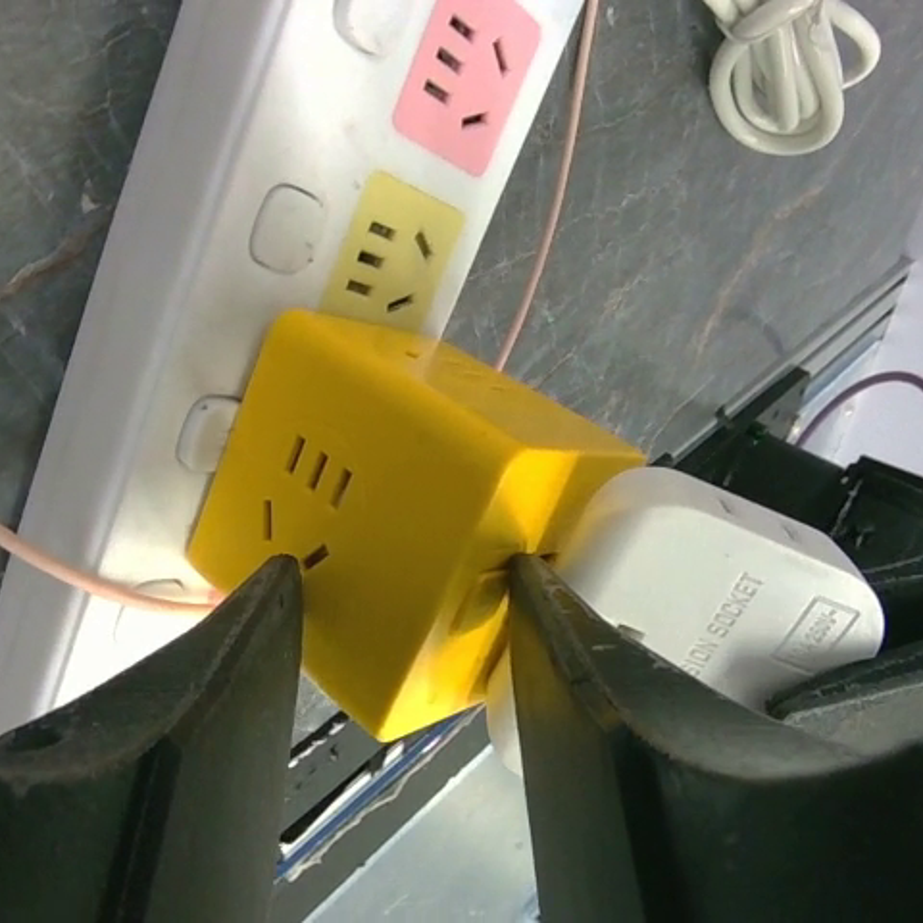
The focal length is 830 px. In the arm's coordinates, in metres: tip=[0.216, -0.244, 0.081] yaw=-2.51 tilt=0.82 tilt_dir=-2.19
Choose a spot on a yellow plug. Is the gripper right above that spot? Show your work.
Yellow plug: at (408, 470)
Spot straight below the gripper: (402, 568)
Gap right in the image ≈ 0.003 m
Gap up in the image ≈ 0.020 m
Image right, in the arm's axes = (cos(yaw), sin(yaw)) = (cos(-2.51), sin(-2.51)) = (-0.807, -0.590)
Image up, in the arm's axes = (-sin(yaw), cos(yaw)) = (0.590, -0.807)
Move = gap right × image right + gap up × image up = 0.003 × (-0.807, -0.590) + 0.020 × (0.590, -0.807) = (0.009, -0.018) m
New position = tip + move = (0.216, -0.244) + (0.009, -0.018) = (0.225, -0.262) m
Distance to move = √(0.009² + (-0.018)²) = 0.02012 m
Lined up (within 0.02 m)? 0.02012 ≥ 0.02, so no
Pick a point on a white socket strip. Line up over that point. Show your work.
White socket strip: at (266, 139)
Spot straight below the gripper: (402, 568)
Gap right in the image ≈ 0.011 m, ignoring height (the point only appears left of the landing spot because of the viewpoint)
Gap up in the image ≈ 0.064 m
Image right, in the arm's axes = (cos(yaw), sin(yaw)) = (cos(-2.51), sin(-2.51)) = (-0.807, -0.590)
Image up, in the arm's axes = (-sin(yaw), cos(yaw)) = (0.590, -0.807)
Move = gap right × image right + gap up × image up = 0.011 × (-0.807, -0.590) + 0.064 × (0.590, -0.807) = (0.029, -0.058) m
New position = tip + move = (0.216, -0.244) + (0.029, -0.058) = (0.245, -0.302) m
Distance to move = √(0.029² + (-0.058)²) = 0.065 m
Lined up already (within 0.02 m)? 0.065 ≥ 0.02, so no
